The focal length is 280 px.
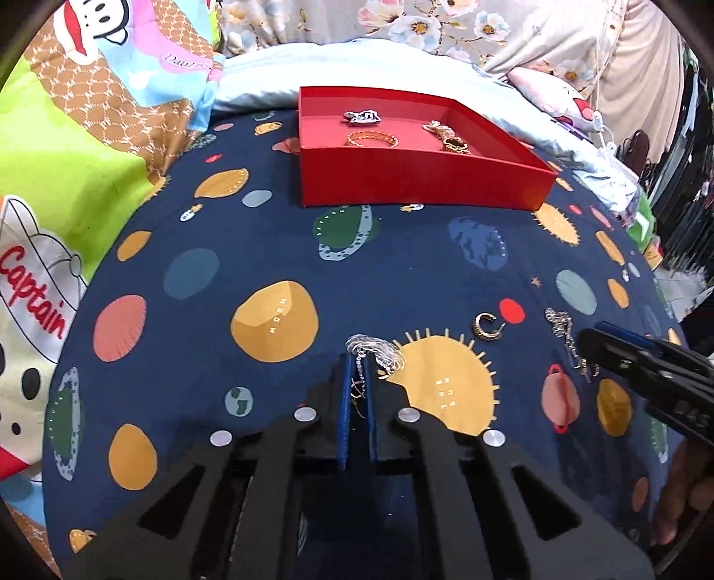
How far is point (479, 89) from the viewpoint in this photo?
1.981ft

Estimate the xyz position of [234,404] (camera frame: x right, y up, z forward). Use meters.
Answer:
(-0.056, -0.053, 0.110)

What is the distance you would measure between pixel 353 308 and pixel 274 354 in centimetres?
4.8

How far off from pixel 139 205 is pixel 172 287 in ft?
0.461

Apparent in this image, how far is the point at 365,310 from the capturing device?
148 mm

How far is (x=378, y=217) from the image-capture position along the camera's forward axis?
0.647 ft

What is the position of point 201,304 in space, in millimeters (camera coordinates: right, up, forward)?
(-89, -8, 139)

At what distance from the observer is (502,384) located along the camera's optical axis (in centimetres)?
12.8

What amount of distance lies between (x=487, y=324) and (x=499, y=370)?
0.029 metres

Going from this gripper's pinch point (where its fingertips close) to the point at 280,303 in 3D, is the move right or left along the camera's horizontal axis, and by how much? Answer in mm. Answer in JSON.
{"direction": "left", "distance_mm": 41}

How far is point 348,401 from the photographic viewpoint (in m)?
0.088

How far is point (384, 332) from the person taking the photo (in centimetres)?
14.1

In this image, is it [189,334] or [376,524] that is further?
[189,334]

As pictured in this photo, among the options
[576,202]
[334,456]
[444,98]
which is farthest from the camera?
[444,98]

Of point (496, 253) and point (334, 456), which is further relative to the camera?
point (496, 253)

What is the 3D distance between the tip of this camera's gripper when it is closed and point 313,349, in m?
0.022

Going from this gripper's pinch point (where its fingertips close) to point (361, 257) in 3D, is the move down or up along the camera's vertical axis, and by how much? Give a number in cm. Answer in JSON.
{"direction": "up", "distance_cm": 5.5}

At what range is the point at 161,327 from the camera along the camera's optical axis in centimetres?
12.6

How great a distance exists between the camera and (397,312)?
150 mm

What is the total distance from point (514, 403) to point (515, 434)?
18mm

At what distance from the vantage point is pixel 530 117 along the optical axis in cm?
50.8

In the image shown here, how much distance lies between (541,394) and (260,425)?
15.1 cm

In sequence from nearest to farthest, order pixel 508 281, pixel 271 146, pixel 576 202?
pixel 508 281
pixel 271 146
pixel 576 202

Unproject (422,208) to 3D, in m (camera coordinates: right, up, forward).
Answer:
(0.053, 0.065, 0.210)

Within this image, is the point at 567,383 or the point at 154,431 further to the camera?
the point at 567,383

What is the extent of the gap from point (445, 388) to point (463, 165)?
6.28 inches

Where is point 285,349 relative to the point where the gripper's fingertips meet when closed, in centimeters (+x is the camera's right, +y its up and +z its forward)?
(-3.5, 0.5, -0.1)
